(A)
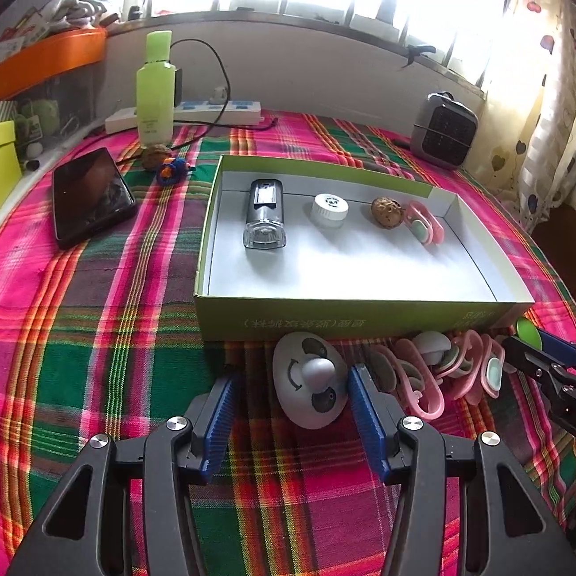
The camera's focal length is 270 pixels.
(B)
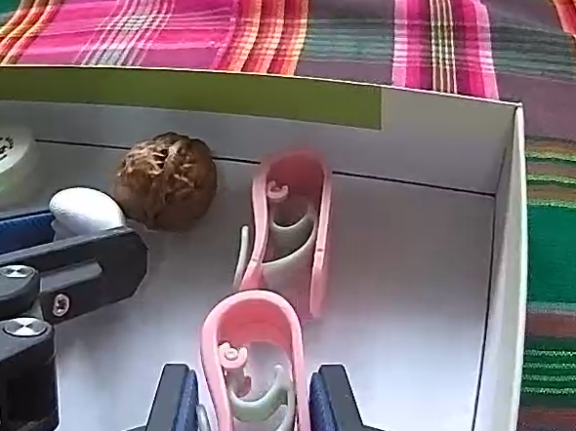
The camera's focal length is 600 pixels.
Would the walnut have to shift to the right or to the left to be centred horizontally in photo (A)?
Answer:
left
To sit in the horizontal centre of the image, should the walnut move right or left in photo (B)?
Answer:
right
